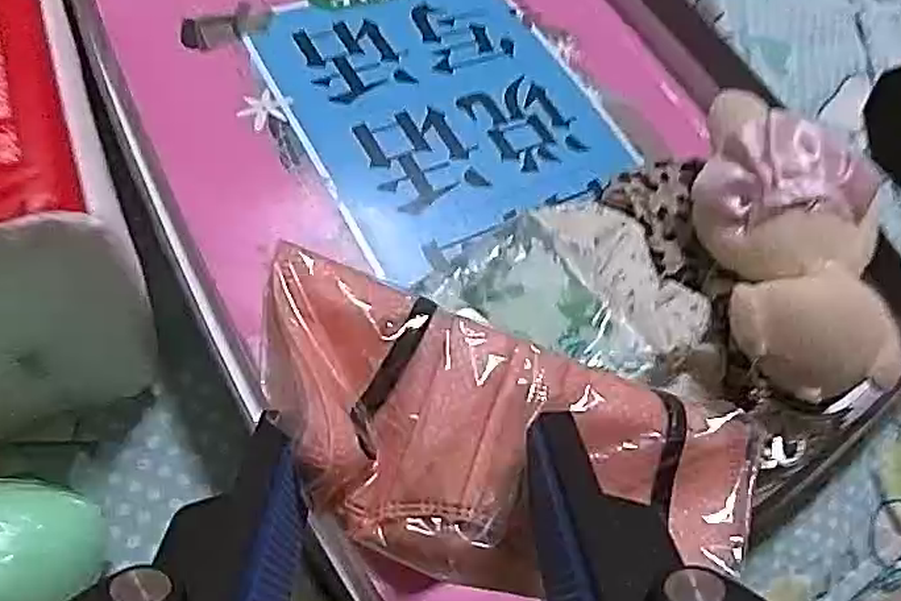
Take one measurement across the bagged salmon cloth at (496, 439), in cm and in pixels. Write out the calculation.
Physical span ≈ 4.1 cm
Edge pixels: (443, 586), (532, 344)
Span in the image = √((532 − 443)² + (586 − 344)²) = 258 px
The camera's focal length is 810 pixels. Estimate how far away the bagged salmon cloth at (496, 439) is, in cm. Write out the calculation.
Distance from the camera = focal length × physical span / span in the image = 810 × 4.1 / 258 = 12.9 cm
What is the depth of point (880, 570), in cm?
23.5
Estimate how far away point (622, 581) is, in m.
0.080
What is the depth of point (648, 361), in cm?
20.1
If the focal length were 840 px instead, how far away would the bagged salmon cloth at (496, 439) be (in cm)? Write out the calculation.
Distance from the camera = focal length × physical span / span in the image = 840 × 4.1 / 258 = 13.3 cm
